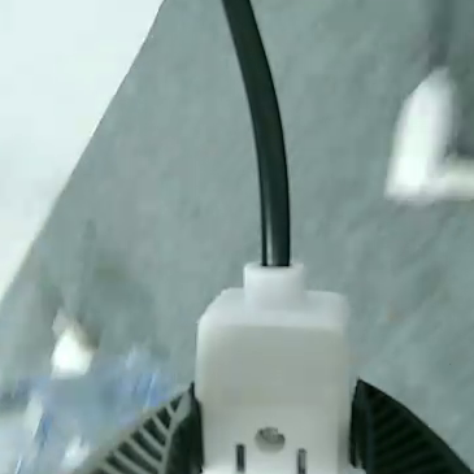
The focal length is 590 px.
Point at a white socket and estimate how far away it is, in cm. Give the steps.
Pixel: (274, 368)
Edges: (201, 405), (349, 405)
Apparent size = 349 - 201 = 148 px
Actual size ~ 3.0 cm
Distance = focal length * actual size / apparent size = 590 * 3.0 / 148 = 12.0 cm
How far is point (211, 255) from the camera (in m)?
0.480
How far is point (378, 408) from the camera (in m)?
0.118
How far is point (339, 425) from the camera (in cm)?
11.8
